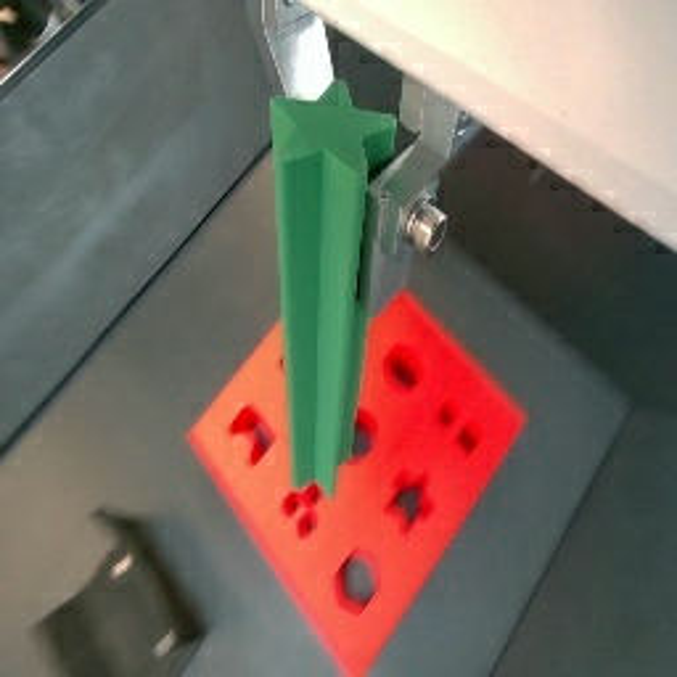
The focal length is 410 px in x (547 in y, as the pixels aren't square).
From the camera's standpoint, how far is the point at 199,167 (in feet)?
1.737

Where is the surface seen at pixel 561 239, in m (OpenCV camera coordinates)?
(0.221, -0.071, 0.392)

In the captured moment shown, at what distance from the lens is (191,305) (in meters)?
0.507

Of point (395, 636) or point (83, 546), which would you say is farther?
point (83, 546)

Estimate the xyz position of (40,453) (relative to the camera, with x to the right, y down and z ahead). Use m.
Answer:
(-0.335, 0.100, 0.472)

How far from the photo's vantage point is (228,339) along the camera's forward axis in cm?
48.9

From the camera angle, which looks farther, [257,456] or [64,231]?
[64,231]

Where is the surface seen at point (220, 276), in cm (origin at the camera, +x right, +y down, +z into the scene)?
(-13.7, -5.8, 51.5)

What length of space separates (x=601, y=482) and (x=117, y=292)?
554 mm

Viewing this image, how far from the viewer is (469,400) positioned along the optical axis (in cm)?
39.0

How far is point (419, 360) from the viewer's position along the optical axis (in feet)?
1.335

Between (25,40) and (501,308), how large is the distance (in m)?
0.594

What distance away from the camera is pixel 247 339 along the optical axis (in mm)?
487

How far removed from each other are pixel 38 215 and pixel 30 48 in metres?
0.139

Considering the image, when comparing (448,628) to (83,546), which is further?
(83,546)

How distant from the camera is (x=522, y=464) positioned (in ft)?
1.360

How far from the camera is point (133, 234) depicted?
0.504m

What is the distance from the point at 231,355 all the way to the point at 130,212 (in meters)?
0.183

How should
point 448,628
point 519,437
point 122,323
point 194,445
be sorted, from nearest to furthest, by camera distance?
point 448,628 < point 519,437 < point 194,445 < point 122,323

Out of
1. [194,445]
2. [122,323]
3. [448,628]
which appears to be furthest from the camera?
[122,323]

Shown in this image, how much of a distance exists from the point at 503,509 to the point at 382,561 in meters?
0.136

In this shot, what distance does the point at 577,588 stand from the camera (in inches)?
13.97

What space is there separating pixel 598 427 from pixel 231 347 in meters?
0.401
